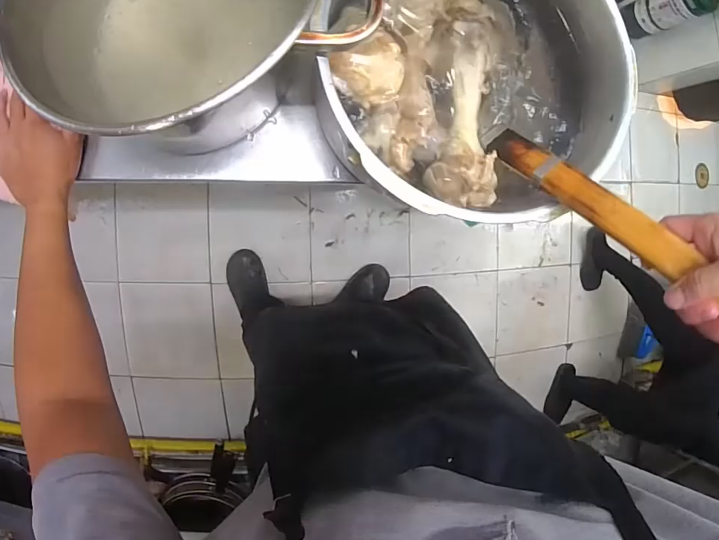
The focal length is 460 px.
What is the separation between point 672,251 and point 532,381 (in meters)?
1.41

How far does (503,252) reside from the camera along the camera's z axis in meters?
1.47

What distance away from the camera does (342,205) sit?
1.33 m

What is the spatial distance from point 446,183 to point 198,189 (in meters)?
1.06

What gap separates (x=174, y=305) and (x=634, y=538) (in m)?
1.31

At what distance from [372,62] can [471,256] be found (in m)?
1.16

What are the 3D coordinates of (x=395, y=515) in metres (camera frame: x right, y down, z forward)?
(0.016, 0.141, 0.234)

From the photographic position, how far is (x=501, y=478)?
0.882 ft

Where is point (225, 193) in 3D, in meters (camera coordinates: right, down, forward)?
(-0.392, -0.212, 1.275)

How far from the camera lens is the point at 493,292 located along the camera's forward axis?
148.6 centimetres

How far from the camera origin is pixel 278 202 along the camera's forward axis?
131.6cm

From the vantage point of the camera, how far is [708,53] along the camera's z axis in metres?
1.04

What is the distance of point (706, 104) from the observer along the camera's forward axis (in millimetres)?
1518

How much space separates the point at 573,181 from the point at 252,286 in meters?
1.10

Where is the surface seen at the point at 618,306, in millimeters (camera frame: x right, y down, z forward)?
(1018, 173, 1606)

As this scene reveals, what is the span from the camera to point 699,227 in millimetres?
266

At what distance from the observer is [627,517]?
20.8 centimetres
